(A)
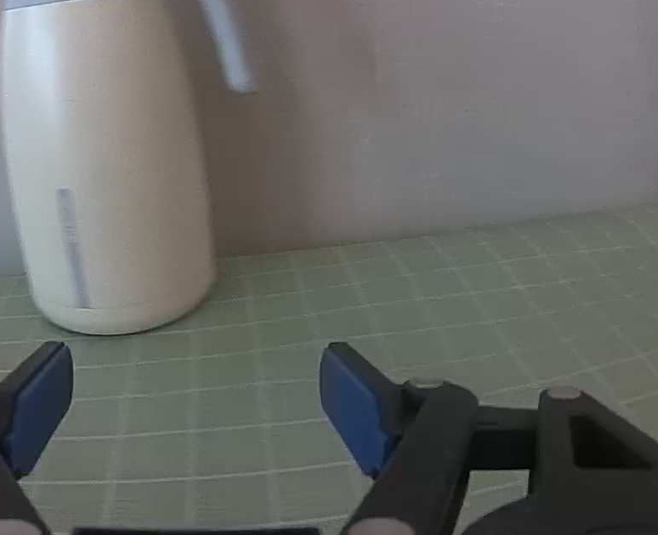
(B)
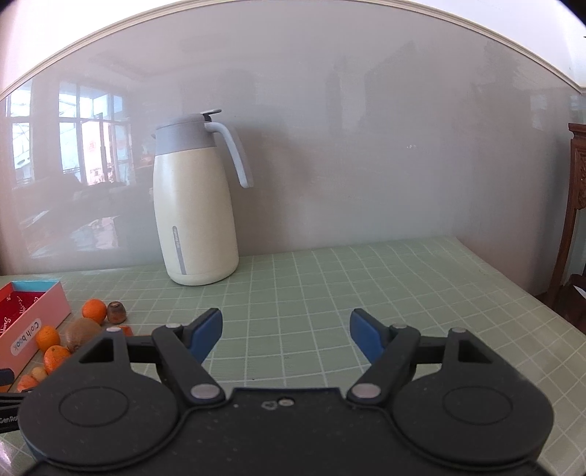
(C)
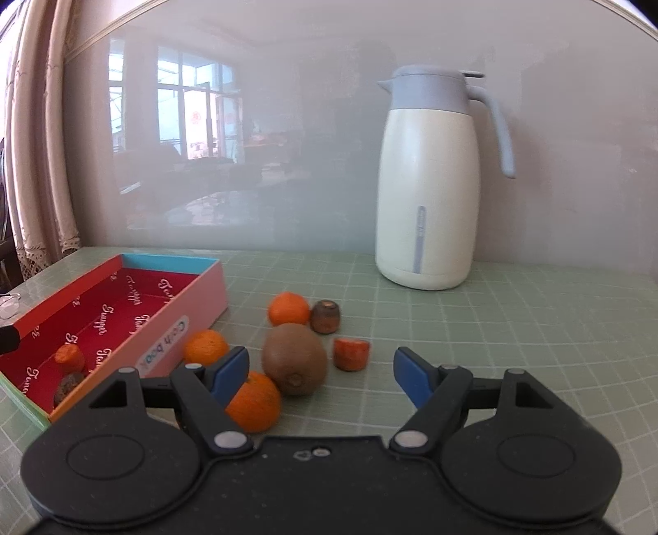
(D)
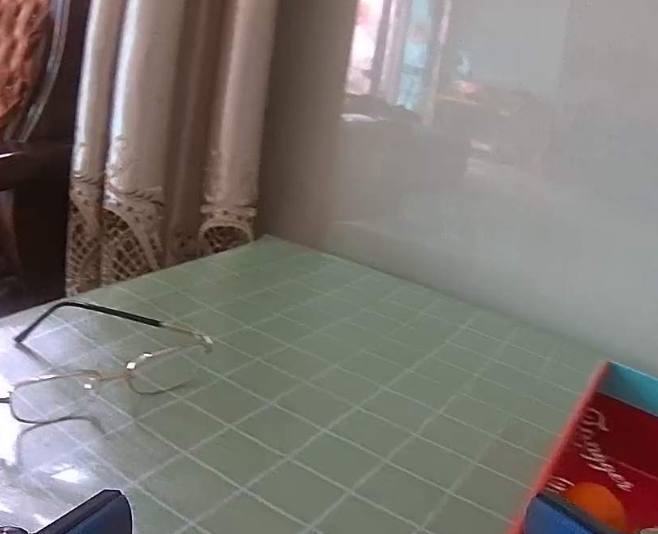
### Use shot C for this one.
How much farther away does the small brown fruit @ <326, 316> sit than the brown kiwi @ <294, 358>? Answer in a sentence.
The small brown fruit @ <326, 316> is farther from the camera than the brown kiwi @ <294, 358> by 7.9 cm.

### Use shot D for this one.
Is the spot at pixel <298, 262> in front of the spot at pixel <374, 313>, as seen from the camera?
No

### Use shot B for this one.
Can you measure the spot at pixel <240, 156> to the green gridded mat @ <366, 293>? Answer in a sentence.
The direct distance between the spot at pixel <240, 156> and the green gridded mat @ <366, 293> works out to 25.8 cm.

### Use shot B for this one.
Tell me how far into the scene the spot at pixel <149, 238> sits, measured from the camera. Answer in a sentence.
The spot at pixel <149, 238> has a depth from the camera of 51.3 cm.

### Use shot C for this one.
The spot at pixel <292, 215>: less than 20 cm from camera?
No

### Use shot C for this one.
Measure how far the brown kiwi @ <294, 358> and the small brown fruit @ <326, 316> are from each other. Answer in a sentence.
The Euclidean distance from the brown kiwi @ <294, 358> to the small brown fruit @ <326, 316> measures 8.4 cm.

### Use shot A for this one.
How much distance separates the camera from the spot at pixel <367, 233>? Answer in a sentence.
Looking through the camera, the spot at pixel <367, 233> is about 52.1 cm away.

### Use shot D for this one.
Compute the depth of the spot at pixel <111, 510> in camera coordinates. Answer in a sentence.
In camera coordinates, the spot at pixel <111, 510> has a depth of 11.4 cm.

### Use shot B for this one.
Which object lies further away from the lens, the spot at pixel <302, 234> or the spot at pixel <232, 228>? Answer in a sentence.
Between the spot at pixel <302, 234> and the spot at pixel <232, 228>, the more distant from the lens is the spot at pixel <302, 234>.

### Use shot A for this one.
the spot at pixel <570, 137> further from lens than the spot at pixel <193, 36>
Yes

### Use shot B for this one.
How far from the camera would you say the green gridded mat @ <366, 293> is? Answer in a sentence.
Relative to the camera, the green gridded mat @ <366, 293> sits at a depth of 36.0 cm.

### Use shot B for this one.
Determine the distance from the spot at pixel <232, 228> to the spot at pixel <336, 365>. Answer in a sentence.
The spot at pixel <232, 228> and the spot at pixel <336, 365> are 27.1 cm apart.

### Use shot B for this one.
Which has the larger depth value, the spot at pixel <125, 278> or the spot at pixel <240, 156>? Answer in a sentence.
Of the pair the spot at pixel <125, 278> and the spot at pixel <240, 156>, the one farther out is the spot at pixel <125, 278>.

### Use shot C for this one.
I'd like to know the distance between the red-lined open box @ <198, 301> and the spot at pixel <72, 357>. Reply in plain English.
Straight-line distance, the red-lined open box @ <198, 301> to the spot at pixel <72, 357>: 13.9 cm.

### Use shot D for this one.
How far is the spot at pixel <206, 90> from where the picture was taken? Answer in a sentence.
Relative to the camera, the spot at pixel <206, 90> sits at a depth of 62.4 cm.

